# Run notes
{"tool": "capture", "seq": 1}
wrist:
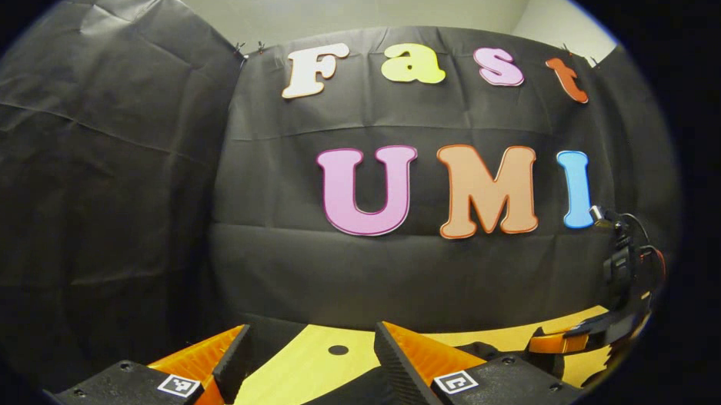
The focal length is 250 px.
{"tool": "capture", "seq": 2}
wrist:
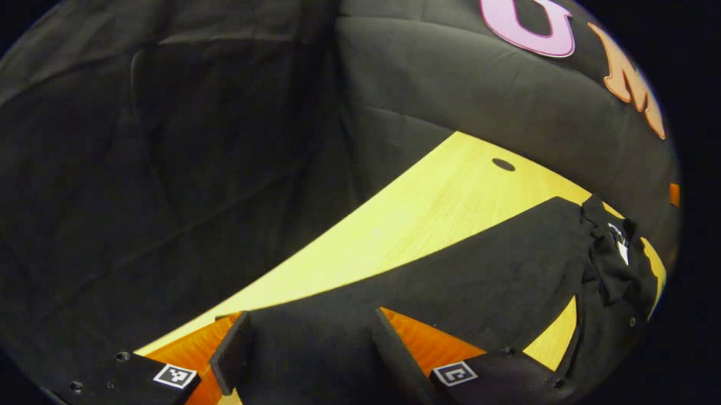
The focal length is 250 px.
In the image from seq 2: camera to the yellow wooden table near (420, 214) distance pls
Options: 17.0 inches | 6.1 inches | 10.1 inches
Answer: 10.1 inches
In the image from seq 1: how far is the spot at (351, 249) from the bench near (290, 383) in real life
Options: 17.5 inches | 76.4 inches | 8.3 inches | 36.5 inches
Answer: 17.5 inches
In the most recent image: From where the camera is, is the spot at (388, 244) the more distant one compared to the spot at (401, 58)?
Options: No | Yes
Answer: No
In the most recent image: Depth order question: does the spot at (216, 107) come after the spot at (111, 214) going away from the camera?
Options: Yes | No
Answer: Yes
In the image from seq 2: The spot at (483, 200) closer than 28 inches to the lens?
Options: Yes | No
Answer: Yes
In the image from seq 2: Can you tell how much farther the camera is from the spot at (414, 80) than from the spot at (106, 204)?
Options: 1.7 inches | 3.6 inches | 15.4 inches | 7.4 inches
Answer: 15.4 inches
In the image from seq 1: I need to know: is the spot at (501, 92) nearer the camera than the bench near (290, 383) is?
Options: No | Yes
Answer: No
